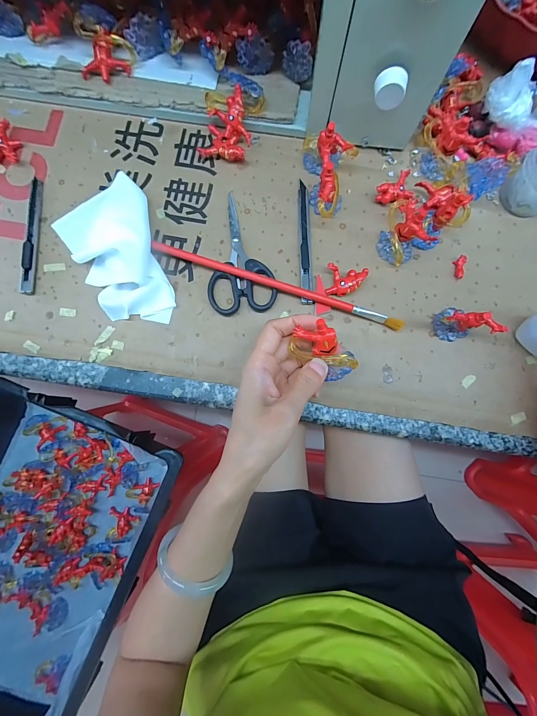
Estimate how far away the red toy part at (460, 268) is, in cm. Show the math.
Edge pixels: (461, 254), (456, 279)
Physical span across the line of sight ≈ 2.5 cm
Span in the image = √((461 − 456)² + (279 − 254)²) = 25 px
Focal length ≈ 300 px
Depth = focal length × physical span / span in the image = 300 × 2.5 / 25 = 30.0 cm
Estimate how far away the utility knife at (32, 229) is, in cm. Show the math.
Edge pixels: (37, 178), (26, 294)
Physical span across the line of sight ≈ 11.6 cm
Span in the image = √((37 − 26)² + (294 − 178)²) = 117 px
Depth = focal length × physical span / span in the image = 300 × 11.6 / 117 = 29.7 cm
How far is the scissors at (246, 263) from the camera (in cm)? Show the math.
Edge pixels: (230, 193), (253, 311)
Physical span across the line of sight ≈ 12.0 cm
Span in the image = √((253 − 230)² + (311 − 193)²) = 120 px
Depth = focal length × physical span / span in the image = 300 × 12.0 / 120 = 30.0 cm
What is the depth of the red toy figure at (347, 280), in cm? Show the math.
Edge pixels: (328, 269), (368, 269)
Physical span across the line of sight ≈ 3.9 cm
Span in the image = 368 − 328 = 40 px
Depth = focal length × physical span / span in the image = 300 × 3.9 / 40 = 29.2 cm
